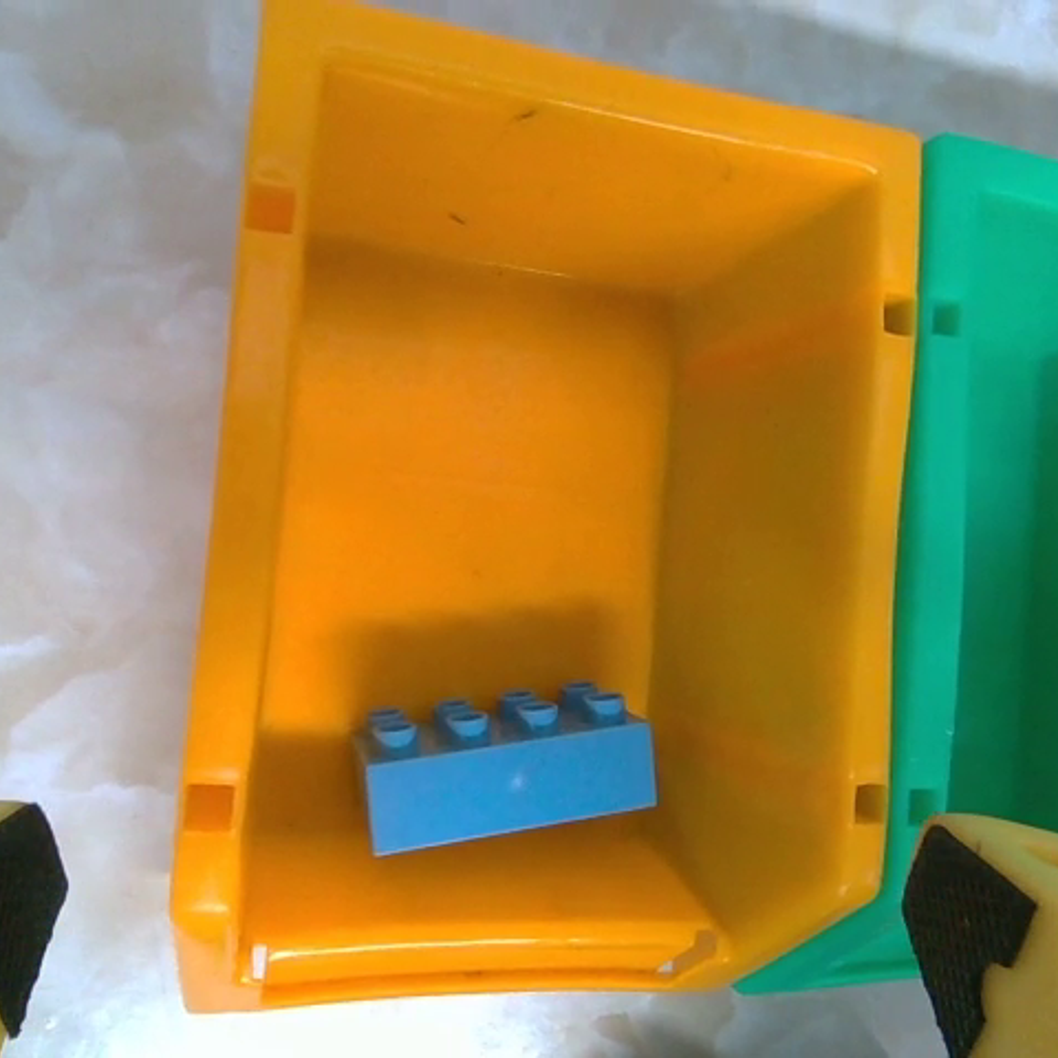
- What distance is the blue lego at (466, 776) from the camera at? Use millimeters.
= 182
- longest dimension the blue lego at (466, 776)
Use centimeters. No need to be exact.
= 6
